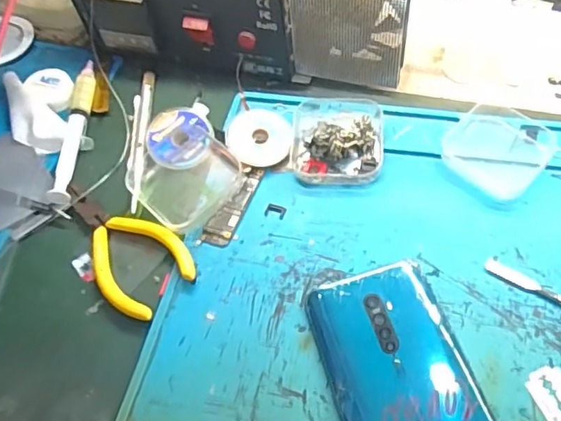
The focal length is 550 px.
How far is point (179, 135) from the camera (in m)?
0.382
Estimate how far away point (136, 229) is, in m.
0.343
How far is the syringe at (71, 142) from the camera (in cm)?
39.8
